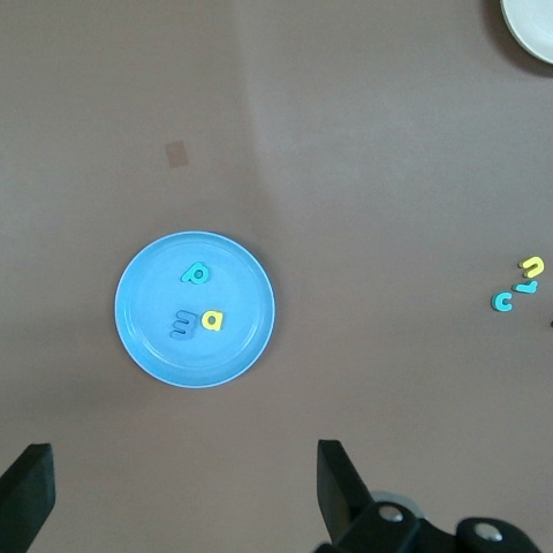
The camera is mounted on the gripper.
Looking through the camera, the blue plate located at (156, 347) is about 0.573 meters away.
The horizontal offset in the image from the tool tip to the blue plate located at (156, 347) is 0.067 meters to the left.
